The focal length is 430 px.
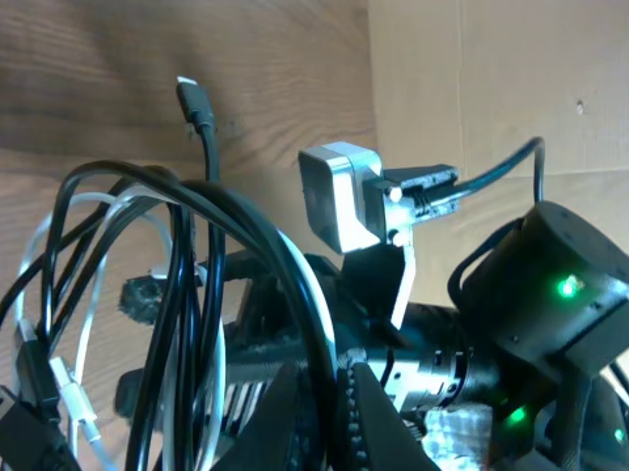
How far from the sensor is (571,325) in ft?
0.61

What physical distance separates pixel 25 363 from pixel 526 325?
209 mm

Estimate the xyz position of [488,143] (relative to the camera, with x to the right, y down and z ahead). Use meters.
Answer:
(0.320, -0.170, 0.773)

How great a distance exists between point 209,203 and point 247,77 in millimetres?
414

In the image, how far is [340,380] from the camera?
0.284 feet

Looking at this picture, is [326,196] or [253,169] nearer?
[326,196]

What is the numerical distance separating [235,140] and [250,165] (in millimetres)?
37

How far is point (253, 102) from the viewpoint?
0.49 m

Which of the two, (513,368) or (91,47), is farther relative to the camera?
(91,47)

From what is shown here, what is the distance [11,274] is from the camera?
264 millimetres

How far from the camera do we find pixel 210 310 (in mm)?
122

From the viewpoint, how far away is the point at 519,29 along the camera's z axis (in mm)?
711

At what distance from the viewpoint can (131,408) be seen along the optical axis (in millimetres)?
139

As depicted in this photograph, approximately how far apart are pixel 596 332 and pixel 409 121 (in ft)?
2.30

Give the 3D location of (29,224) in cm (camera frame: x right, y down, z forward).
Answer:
(-18.1, -0.7, 27.4)

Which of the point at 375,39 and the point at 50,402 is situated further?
the point at 375,39

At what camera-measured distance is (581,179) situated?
0.72 m

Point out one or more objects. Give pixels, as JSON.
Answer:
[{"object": "white cable", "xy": [70, 380]}]
